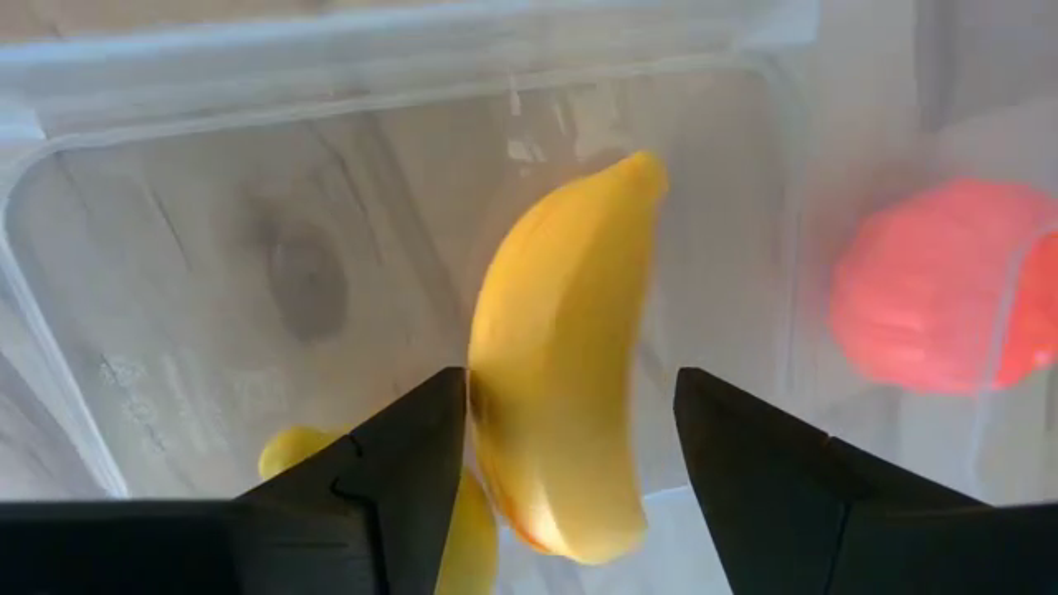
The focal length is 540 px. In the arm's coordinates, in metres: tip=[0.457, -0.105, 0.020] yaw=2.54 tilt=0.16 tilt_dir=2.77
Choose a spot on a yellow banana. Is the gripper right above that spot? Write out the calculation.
Yellow banana: pixel (562, 364)
Going straight down, the gripper lands at: (582, 396)
Offset right in the image ≈ -0.005 m
Offset up in the image ≈ 0.009 m
Image right, in the arm's axes = (cos(yaw), sin(yaw)) = (cos(2.54), sin(2.54)) = (-0.824, 0.566)
Image up, in the arm's axes = (-sin(yaw), cos(yaw)) = (-0.566, -0.824)
Move = offset right × image right + offset up × image up = -0.005 × (-0.824, 0.566) + 0.009 × (-0.566, -0.824) = (-0.001, -0.010) m
Goal = tip + move = (0.457, -0.105) + (-0.001, -0.010) = (0.456, -0.115) m
Distance to move = √((-0.001)² + (-0.010)²) = 0.010 m
Lined up (within 0.02 m)? 0.010 < 0.02, so yes
